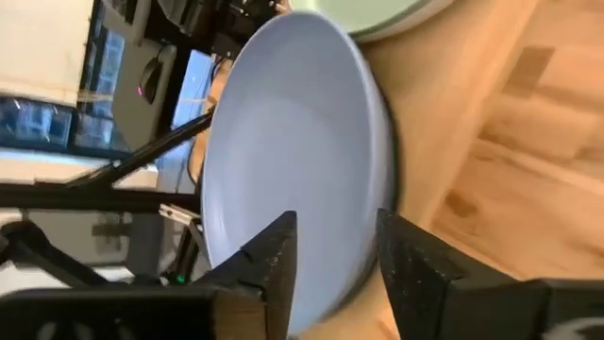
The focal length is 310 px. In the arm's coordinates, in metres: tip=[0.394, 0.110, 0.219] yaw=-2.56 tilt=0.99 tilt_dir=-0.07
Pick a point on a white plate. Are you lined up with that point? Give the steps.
White plate: at (298, 156)
Going straight down, the gripper lands at: (534, 221)
Gap right in the image ≈ -0.087 m
Gap up in the image ≈ 0.045 m
Image right, in the arm's axes = (cos(yaw), sin(yaw)) = (cos(-2.56), sin(-2.56)) = (-0.836, -0.549)
Image up, in the arm's axes = (-sin(yaw), cos(yaw)) = (0.549, -0.836)
Move = gap right × image right + gap up × image up = -0.087 × (-0.836, -0.549) + 0.045 × (0.549, -0.836) = (0.097, 0.010) m
Goal = tip + move = (0.394, 0.110) + (0.097, 0.010) = (0.491, 0.120) m
Distance to move = √(0.097² + 0.010²) = 0.098 m
Lined up (within 0.02 m)? 0.098 ≥ 0.02, so no
